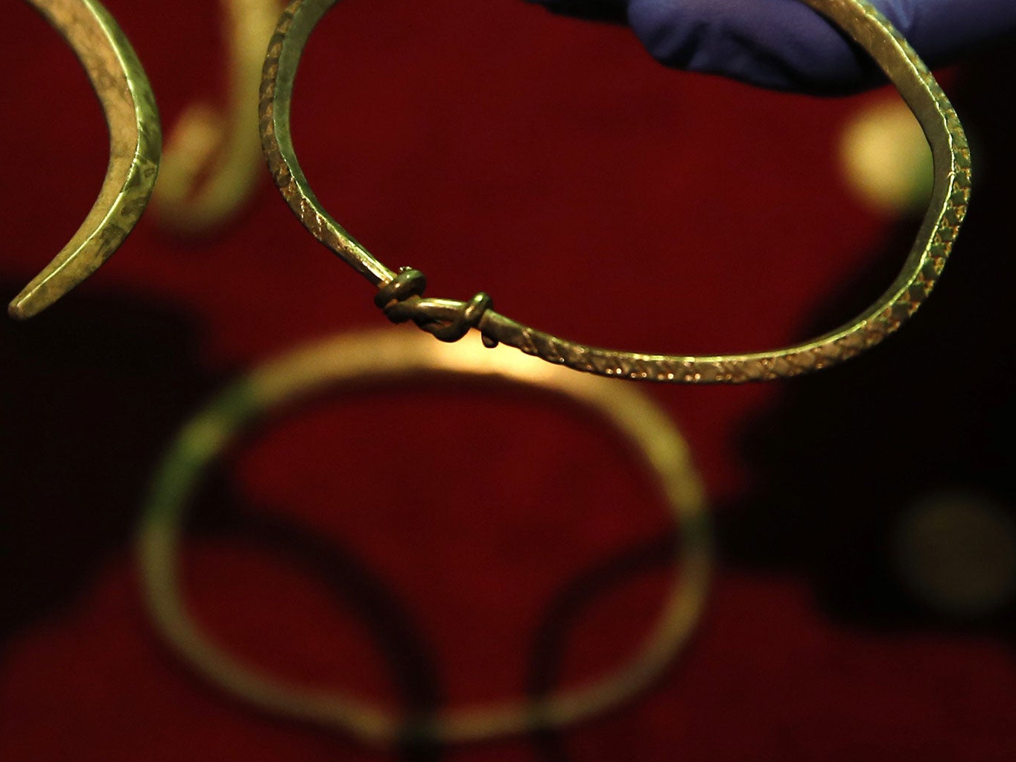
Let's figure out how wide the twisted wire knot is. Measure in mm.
6 millimeters

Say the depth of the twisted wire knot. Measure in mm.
177 millimeters

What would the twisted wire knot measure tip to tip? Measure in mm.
13 millimeters

